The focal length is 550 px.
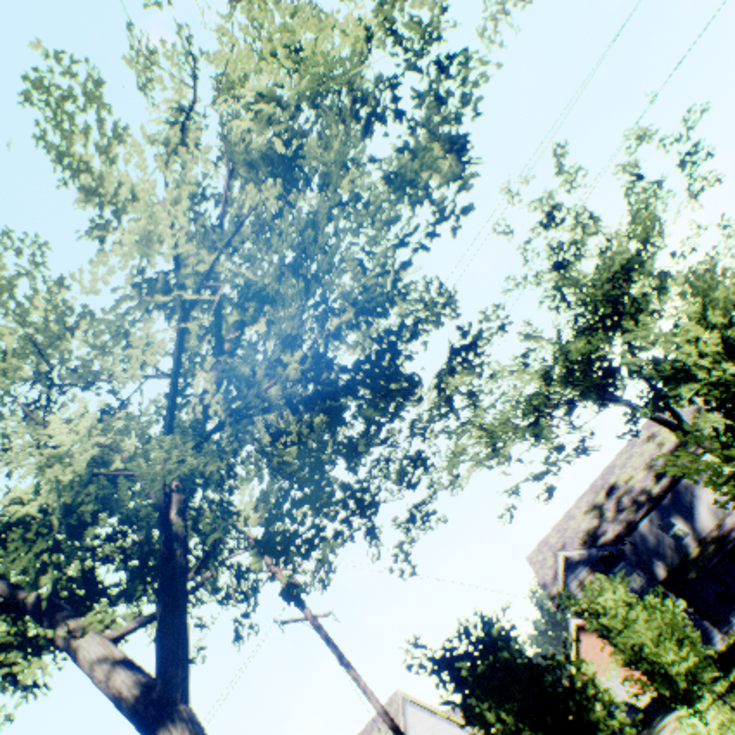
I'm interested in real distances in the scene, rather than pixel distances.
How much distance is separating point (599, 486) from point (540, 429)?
1123 centimetres

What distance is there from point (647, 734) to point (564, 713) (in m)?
25.7

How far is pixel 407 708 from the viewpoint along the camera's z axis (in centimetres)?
4063

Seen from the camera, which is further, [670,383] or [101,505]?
[670,383]

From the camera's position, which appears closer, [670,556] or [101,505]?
[101,505]

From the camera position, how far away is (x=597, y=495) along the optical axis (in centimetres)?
4025

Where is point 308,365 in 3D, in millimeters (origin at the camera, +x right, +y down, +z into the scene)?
(-481, 0, 4296)

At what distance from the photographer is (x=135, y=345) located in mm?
4471

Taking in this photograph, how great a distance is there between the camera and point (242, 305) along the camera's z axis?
7946 millimetres

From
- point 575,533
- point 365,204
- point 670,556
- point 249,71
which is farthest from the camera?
point 575,533

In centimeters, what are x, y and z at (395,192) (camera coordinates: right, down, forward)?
(19, -146, 502)

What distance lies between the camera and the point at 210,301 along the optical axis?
22.8 ft

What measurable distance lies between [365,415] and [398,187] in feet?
6.76

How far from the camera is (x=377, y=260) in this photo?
5.29m

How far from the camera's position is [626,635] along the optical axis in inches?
717

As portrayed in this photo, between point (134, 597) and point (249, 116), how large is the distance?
4.21 metres

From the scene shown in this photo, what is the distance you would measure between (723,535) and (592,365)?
1224cm

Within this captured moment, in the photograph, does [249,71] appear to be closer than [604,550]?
Yes

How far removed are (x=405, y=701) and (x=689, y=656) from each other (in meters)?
30.1

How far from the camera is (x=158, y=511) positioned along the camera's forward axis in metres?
4.71

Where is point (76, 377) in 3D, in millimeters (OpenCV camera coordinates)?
(-2529, 88, 4526)

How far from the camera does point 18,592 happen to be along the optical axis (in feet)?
20.3

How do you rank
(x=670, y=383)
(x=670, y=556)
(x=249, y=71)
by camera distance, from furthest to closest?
(x=670, y=556), (x=670, y=383), (x=249, y=71)
